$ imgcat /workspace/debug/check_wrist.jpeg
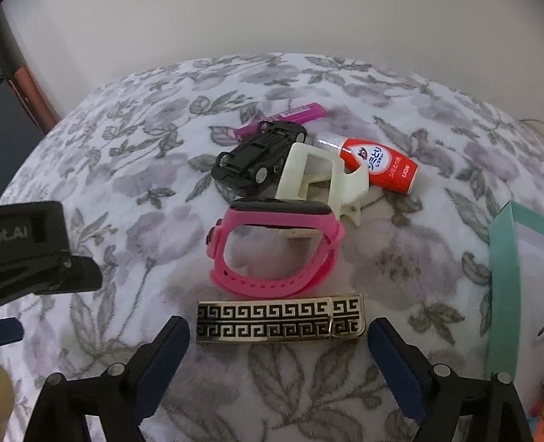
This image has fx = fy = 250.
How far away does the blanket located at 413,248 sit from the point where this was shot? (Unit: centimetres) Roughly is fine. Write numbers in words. Thirteen centimetres
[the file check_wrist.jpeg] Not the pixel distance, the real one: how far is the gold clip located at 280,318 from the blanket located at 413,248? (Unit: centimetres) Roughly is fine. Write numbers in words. Nine centimetres
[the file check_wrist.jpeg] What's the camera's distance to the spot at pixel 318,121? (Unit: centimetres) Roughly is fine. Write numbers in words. Twenty centimetres
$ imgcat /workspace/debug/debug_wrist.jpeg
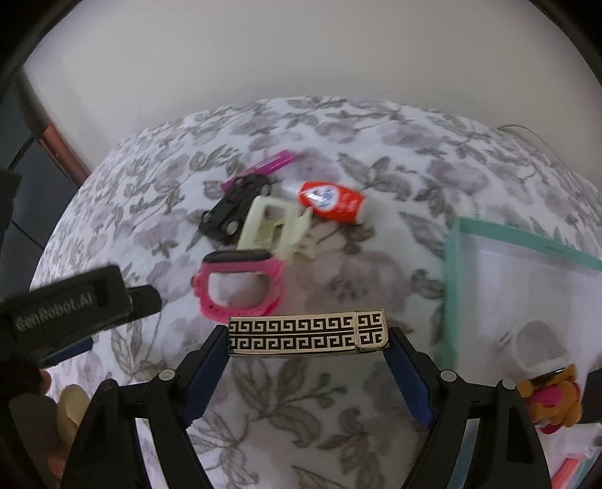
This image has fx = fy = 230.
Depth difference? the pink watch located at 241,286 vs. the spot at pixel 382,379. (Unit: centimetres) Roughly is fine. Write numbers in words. Five centimetres
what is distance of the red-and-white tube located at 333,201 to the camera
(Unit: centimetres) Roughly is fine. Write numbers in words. Seventeen centimetres
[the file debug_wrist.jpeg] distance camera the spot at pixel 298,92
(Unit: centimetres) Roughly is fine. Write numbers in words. Thirty-two centimetres
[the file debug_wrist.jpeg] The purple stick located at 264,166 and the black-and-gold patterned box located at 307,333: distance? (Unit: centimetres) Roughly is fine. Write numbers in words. Seventeen centimetres
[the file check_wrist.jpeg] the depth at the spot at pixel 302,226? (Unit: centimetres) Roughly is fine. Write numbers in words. Ten centimetres
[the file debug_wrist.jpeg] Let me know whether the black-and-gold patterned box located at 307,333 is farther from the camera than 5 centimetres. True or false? True
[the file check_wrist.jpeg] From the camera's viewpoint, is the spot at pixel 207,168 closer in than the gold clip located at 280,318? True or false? False
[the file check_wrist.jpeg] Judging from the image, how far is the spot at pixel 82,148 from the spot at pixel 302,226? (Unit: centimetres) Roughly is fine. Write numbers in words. Thirty-six centimetres
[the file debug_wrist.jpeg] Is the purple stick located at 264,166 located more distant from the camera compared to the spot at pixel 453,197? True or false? True
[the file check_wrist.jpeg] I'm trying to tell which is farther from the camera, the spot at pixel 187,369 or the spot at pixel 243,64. The spot at pixel 243,64
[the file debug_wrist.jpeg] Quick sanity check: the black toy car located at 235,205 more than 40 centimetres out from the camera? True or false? False
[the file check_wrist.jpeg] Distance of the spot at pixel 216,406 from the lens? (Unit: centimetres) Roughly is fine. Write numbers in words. Nine centimetres
